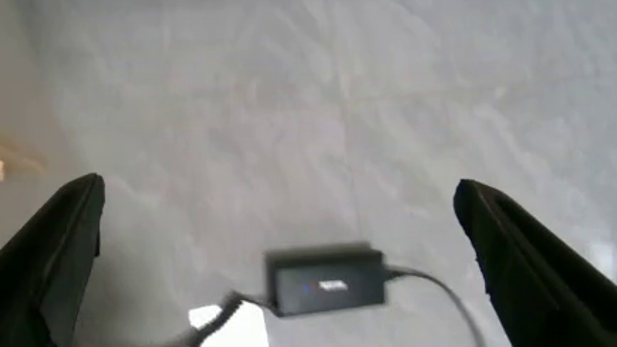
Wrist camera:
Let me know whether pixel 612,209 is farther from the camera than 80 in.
no

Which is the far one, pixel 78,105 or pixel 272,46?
pixel 272,46

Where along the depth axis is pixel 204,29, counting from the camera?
about 31.7 in

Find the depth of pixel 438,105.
about 36.0 in

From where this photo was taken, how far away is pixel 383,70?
about 35.4 in

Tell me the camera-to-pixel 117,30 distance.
about 29.5 in

